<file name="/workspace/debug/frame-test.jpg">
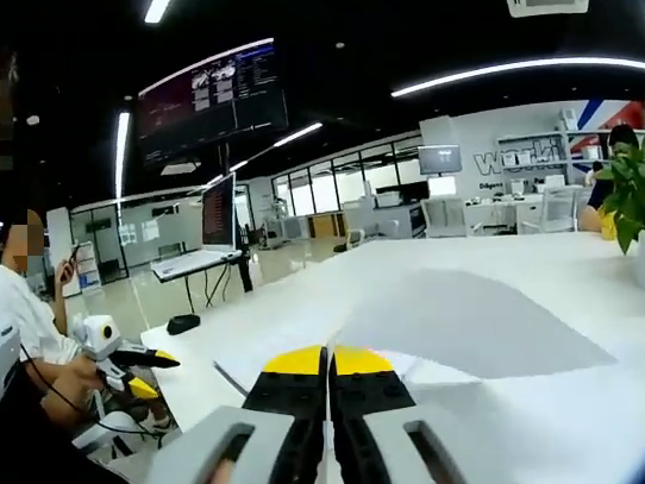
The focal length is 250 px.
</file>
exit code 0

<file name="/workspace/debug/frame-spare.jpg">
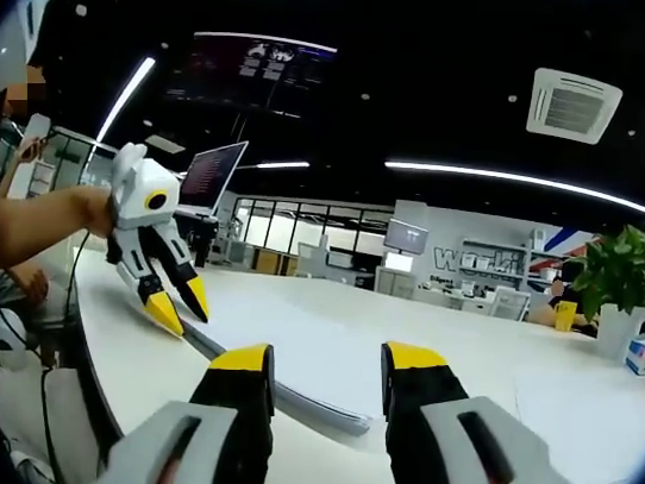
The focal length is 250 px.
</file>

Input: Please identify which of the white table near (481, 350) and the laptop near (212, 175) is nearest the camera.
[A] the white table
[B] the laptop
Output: A
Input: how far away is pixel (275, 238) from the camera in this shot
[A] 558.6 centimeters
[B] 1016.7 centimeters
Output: A
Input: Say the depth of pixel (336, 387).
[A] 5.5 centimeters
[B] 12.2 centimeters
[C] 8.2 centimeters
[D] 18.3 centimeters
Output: D
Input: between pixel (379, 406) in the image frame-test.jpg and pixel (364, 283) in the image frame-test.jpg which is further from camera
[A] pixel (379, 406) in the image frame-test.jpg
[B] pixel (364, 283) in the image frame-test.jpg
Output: B
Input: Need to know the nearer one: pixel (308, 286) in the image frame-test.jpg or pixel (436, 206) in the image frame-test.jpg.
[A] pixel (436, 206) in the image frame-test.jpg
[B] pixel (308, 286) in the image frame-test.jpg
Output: B
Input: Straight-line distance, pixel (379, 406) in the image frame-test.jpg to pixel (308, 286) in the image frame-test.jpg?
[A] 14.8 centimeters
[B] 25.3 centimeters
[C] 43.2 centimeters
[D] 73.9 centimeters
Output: D
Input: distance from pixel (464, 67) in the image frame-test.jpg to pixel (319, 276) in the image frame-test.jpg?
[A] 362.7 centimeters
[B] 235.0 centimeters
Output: A
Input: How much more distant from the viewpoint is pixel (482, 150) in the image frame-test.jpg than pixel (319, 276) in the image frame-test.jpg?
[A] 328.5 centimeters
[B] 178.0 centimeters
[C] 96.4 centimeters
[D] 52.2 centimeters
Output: A
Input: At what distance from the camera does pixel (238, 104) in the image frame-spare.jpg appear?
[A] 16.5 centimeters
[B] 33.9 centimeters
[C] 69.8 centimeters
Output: C
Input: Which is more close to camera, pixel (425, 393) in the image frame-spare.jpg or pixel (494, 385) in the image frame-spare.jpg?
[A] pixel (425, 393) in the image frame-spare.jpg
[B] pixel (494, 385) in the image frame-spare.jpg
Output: A
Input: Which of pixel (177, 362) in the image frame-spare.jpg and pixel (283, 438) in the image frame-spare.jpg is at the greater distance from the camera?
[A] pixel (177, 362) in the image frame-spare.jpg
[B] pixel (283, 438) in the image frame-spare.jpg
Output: A
